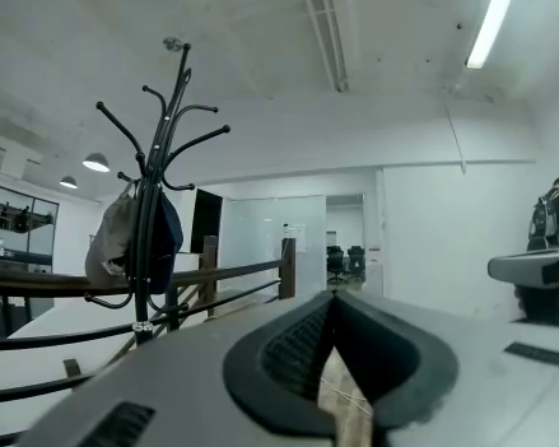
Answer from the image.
The estimated depth of the spot at [262, 166] from the camera is 268 cm.
The distance from the camera to the spot at [405, 106] comes out to 187 cm.
Measured from the camera, the spot at [480, 99] is 137 cm away.
The depth of the spot at [232, 101] is 308 cm.
